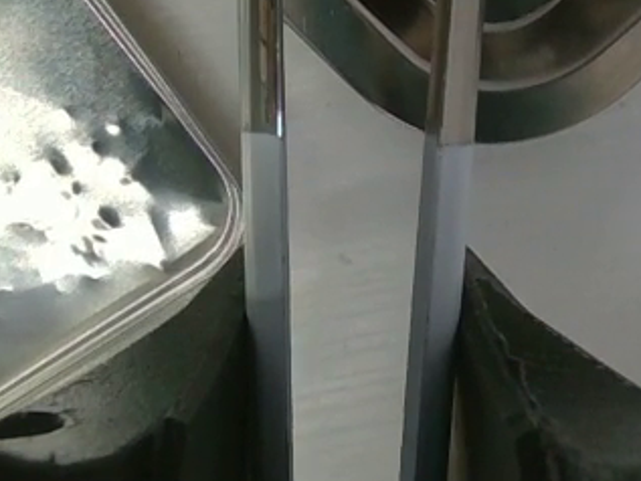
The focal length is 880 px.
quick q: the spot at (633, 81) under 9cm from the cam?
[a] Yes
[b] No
[b]

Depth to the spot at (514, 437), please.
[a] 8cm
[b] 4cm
[a]

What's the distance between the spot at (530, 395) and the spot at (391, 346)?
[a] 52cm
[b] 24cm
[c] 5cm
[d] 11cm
[d]

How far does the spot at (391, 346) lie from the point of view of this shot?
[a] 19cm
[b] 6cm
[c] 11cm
[a]

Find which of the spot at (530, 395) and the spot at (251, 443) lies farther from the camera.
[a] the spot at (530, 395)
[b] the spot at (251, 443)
[b]

